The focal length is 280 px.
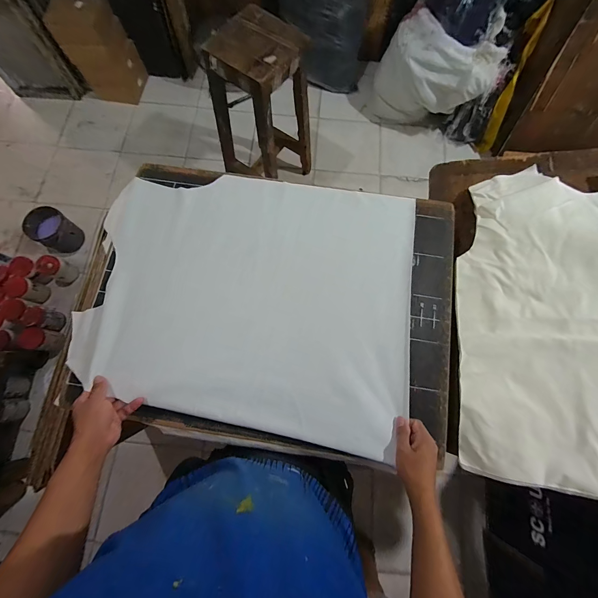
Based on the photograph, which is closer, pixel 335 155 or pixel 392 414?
pixel 392 414

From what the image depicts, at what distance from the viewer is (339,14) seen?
1.64m

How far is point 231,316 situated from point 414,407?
1.428 feet

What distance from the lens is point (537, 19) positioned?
1.41 m

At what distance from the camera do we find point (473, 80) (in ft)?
4.57

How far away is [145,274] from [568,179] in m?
1.06

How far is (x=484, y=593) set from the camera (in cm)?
123.0

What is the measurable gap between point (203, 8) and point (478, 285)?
7.102 feet

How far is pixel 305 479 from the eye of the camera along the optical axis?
1.482ft

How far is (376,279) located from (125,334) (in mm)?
546

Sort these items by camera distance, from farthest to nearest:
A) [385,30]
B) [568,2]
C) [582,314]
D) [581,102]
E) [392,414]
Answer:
[385,30] > [581,102] > [568,2] > [582,314] > [392,414]

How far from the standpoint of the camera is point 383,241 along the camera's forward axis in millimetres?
656

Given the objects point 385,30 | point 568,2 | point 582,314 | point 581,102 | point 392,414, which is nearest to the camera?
point 392,414

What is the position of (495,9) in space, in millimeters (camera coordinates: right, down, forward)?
(908, -1340, 1319)

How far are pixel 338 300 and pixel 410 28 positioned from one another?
173.8 cm

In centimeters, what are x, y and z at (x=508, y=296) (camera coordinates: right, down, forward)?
(48.2, -0.6, 65.6)

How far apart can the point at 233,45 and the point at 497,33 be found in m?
1.32

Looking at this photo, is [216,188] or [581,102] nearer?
[216,188]

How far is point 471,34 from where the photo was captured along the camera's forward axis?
1365mm

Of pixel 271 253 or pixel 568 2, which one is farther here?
pixel 568 2

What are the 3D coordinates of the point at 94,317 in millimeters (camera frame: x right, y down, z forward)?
(-443, 40, 617)

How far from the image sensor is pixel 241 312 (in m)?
0.64

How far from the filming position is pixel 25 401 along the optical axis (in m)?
1.32
